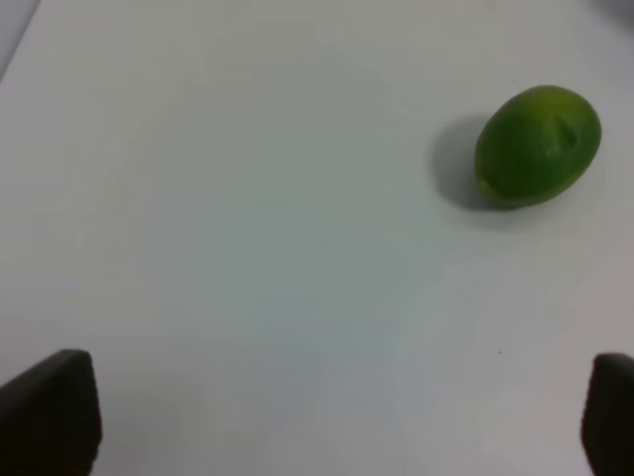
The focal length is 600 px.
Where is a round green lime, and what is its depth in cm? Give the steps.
Position in the image: (538, 146)
Opposite edges: (496, 111), (570, 186)
Size in pixels = √((570 − 496)² + (186 − 111)²) = 105 px
True size ≈ 6.5 cm
Distance from the camera = focal length × true size ÷ size in pixels = 600 × 6.5 ÷ 105 = 37.1 cm
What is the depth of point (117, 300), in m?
0.378
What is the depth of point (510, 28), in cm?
48.8
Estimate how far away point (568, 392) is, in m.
0.353
